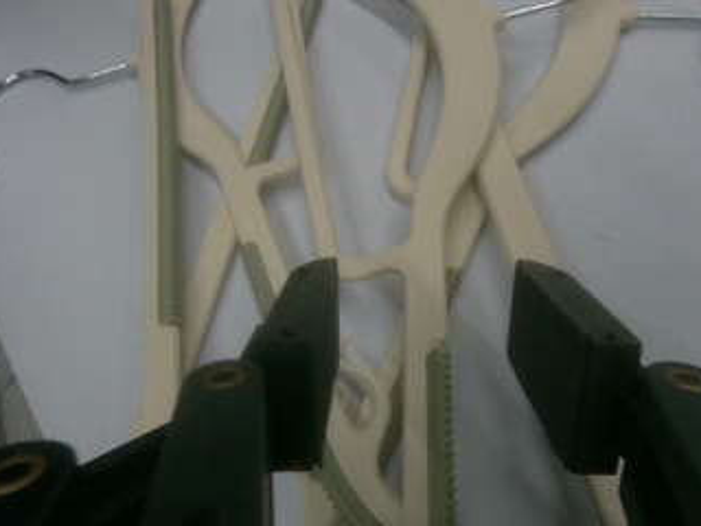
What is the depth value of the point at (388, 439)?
~12.2 centimeters
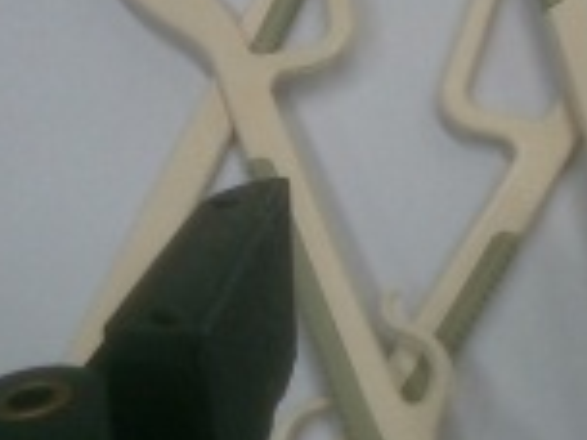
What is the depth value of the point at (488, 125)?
~19.0 centimeters
